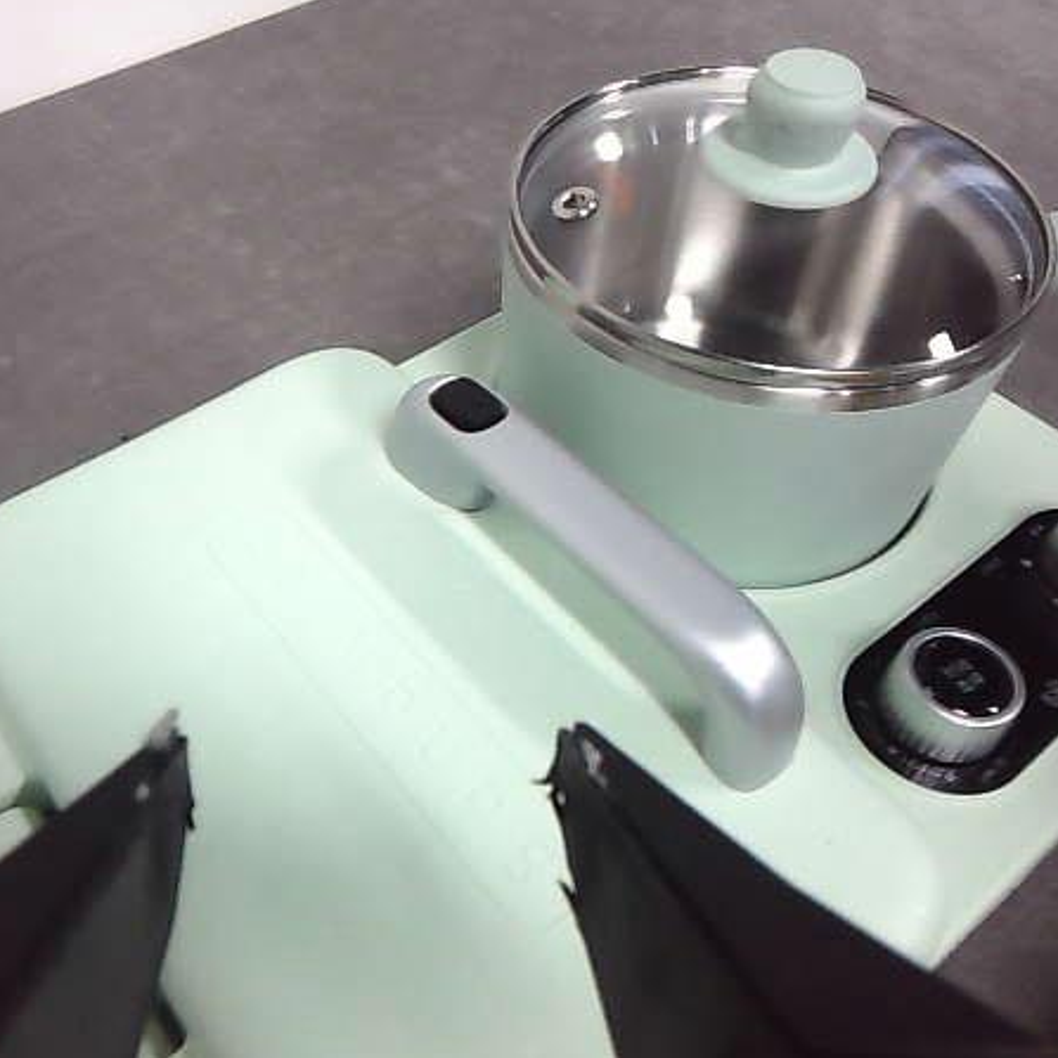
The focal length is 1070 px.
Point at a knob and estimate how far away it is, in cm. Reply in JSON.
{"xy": [955, 692], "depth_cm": 29.7}
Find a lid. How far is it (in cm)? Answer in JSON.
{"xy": [817, 218], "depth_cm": 31.4}
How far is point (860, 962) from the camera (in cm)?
7.5
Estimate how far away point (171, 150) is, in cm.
61.9
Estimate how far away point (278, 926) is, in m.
0.24
